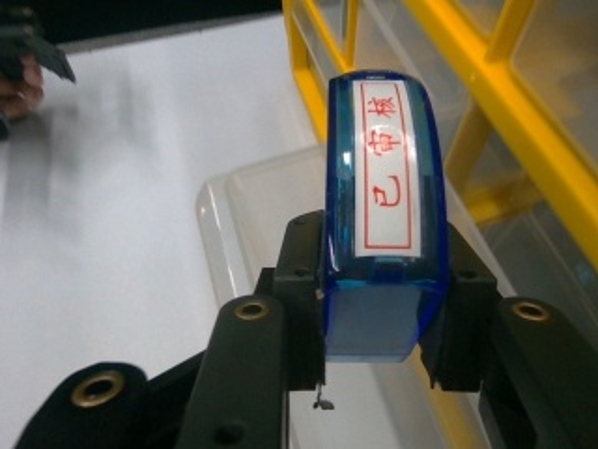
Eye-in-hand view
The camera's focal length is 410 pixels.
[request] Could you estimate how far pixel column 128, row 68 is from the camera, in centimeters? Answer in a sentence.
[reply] Seen from the camera, pixel column 128, row 68 lies at a depth of 46.3 centimeters.
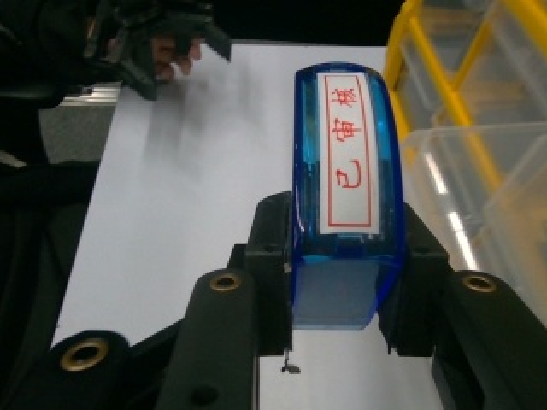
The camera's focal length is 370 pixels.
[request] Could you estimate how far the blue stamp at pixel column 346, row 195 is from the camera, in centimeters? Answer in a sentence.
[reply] Seen from the camera, the blue stamp at pixel column 346, row 195 lies at a depth of 7.4 centimeters.
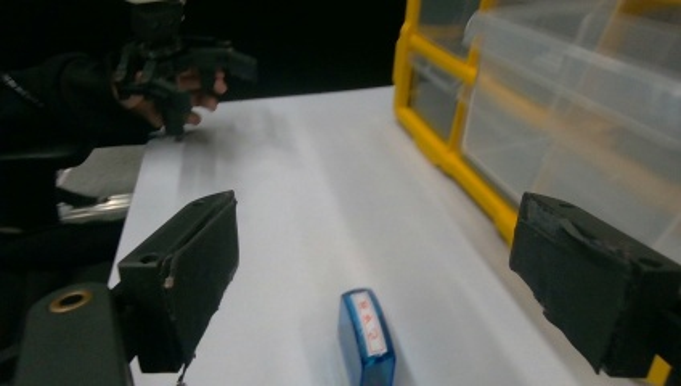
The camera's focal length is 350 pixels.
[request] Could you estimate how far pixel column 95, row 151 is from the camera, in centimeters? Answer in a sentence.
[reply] Seen from the camera, pixel column 95, row 151 lies at a depth of 158.7 centimeters.
